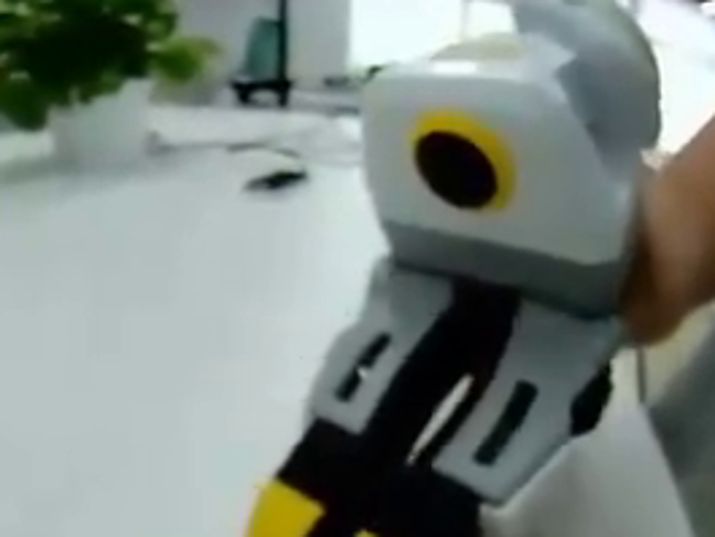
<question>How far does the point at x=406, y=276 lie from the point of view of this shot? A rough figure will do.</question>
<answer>The depth is 19 centimetres.</answer>
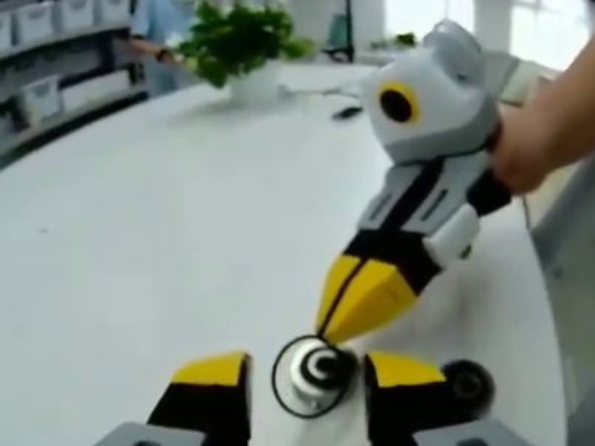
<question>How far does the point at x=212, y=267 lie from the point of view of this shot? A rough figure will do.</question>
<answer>The depth is 28 centimetres.</answer>
